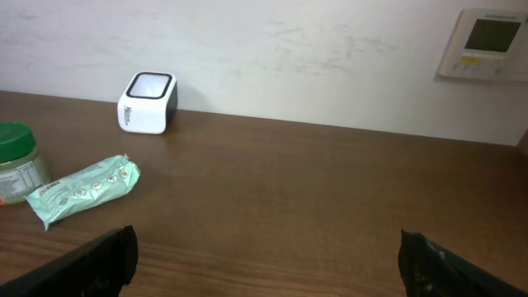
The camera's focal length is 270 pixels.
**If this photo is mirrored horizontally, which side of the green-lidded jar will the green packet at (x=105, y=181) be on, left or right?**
Left.

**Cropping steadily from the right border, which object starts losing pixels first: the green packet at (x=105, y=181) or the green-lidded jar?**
The green packet.

